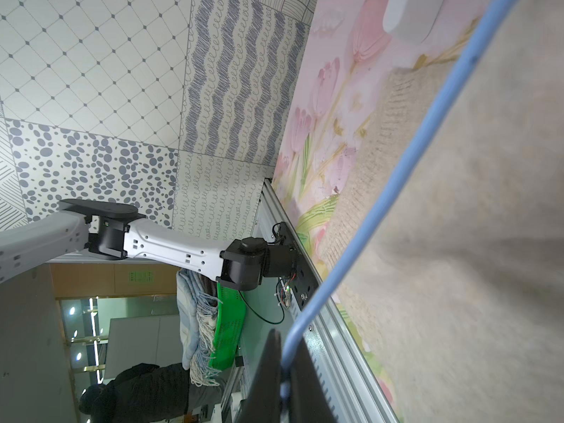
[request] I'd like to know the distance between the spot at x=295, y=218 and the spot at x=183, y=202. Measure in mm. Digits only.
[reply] 374
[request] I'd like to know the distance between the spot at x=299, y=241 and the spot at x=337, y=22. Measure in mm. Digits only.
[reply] 401
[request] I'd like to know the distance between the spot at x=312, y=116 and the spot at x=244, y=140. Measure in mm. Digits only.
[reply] 245
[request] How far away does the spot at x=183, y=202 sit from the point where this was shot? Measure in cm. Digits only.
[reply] 71.5
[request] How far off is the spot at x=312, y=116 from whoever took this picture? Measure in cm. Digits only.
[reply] 49.8
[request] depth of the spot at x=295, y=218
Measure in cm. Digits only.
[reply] 53.8
